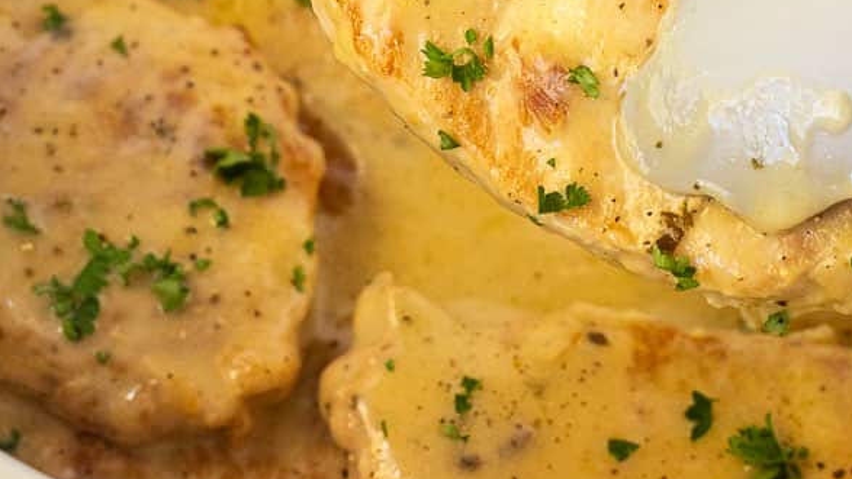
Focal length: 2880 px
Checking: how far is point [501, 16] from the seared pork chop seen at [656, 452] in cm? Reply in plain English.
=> Straight-line distance, point [501, 16] to the seared pork chop seen at [656, 452]: 8.0 centimeters.
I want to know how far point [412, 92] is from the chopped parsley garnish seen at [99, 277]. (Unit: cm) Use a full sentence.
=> Measured point to point, point [412, 92] and the chopped parsley garnish seen at [99, 277] are 7.6 centimeters apart.
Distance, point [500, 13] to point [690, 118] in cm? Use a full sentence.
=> A string stretched from point [500, 13] to point [690, 118] would measure 3.5 centimeters.
